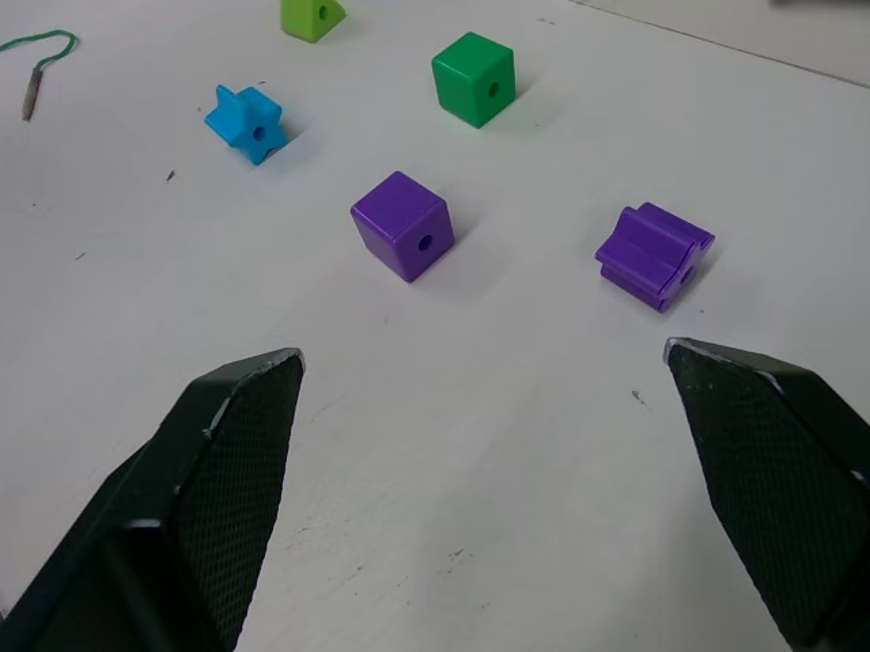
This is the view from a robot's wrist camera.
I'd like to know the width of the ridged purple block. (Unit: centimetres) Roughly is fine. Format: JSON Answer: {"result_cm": 3}
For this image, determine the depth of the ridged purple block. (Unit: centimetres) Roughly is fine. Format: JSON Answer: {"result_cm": 18}
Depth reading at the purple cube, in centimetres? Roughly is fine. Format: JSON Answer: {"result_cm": 20}
